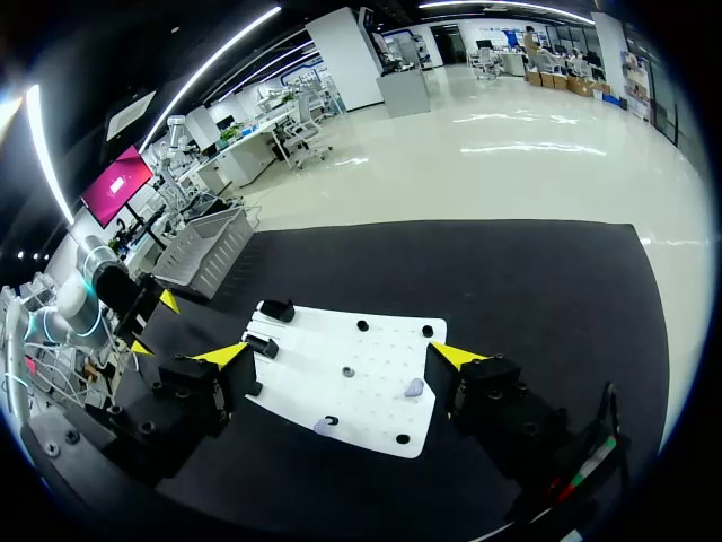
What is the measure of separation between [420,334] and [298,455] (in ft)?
0.667

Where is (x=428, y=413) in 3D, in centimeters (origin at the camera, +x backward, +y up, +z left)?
(-19.3, -14.9, -8.0)

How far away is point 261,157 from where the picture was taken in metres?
3.639

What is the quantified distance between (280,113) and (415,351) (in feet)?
15.439

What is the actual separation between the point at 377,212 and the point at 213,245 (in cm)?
145.0

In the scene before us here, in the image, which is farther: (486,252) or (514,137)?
(514,137)

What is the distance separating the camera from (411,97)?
2918 mm

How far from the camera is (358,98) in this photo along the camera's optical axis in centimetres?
408.1

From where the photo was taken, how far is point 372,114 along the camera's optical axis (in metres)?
3.886

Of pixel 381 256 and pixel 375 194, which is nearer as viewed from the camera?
pixel 381 256

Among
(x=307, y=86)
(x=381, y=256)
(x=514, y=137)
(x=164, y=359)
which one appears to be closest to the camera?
(x=381, y=256)

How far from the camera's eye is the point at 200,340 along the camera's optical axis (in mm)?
393

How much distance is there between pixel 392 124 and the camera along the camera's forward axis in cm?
307.5

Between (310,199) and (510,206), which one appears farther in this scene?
(310,199)

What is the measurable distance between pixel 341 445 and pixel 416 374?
0.375ft

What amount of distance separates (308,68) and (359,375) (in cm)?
667.1

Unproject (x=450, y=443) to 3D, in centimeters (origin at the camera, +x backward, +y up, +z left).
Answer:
(-16.5, -17.3, -9.9)

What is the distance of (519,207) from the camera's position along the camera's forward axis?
1237 mm

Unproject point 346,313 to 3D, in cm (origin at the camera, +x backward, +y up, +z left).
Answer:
(-31.4, -6.6, 0.1)

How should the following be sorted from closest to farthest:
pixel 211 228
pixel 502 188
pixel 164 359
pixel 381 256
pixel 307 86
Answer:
pixel 381 256 → pixel 164 359 → pixel 211 228 → pixel 502 188 → pixel 307 86

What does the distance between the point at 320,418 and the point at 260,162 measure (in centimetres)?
417.4

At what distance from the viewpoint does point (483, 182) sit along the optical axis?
1532mm

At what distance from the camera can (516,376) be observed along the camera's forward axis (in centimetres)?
6.3
